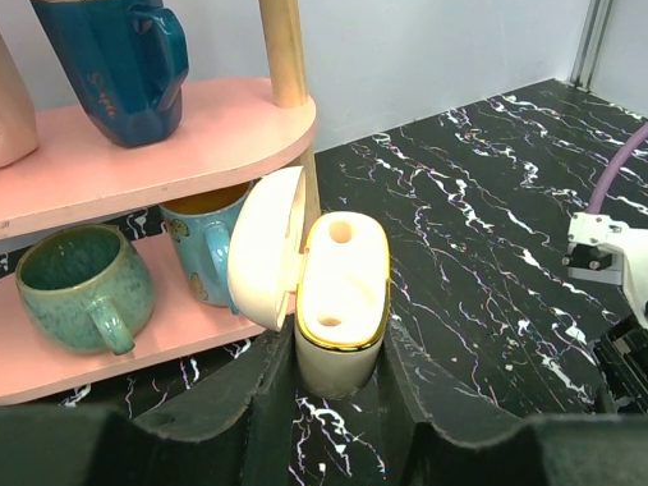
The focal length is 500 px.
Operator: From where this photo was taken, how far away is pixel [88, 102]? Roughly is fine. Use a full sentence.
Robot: From the lens, pixel [88, 102] is about 37 centimetres away.
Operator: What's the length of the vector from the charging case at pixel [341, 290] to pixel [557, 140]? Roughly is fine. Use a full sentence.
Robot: Taking depth into account, the charging case at pixel [341, 290] and pixel [557, 140] are 72 centimetres apart.
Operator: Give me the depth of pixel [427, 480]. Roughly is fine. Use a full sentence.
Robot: Pixel [427, 480] is at a depth of 6 centimetres.
